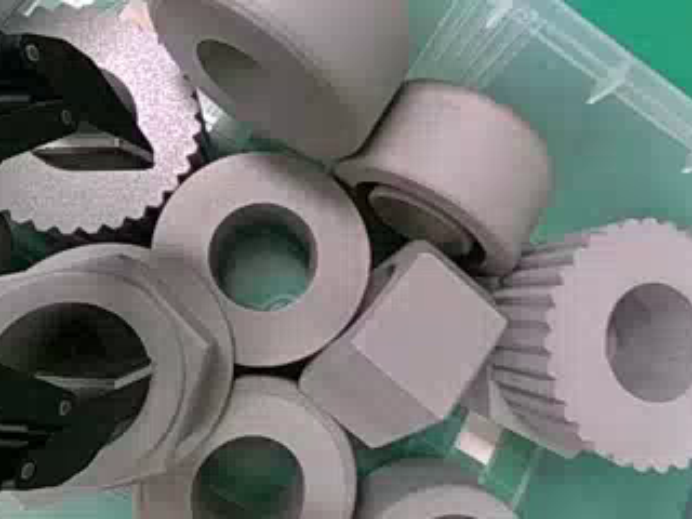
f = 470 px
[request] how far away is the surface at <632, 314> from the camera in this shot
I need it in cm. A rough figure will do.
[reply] 23 cm.
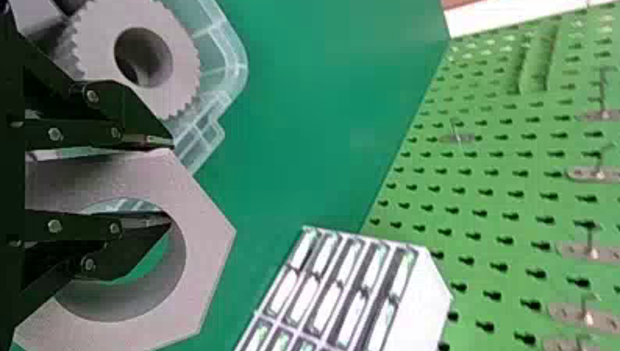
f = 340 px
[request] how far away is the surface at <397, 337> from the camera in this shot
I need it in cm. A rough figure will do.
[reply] 40 cm.
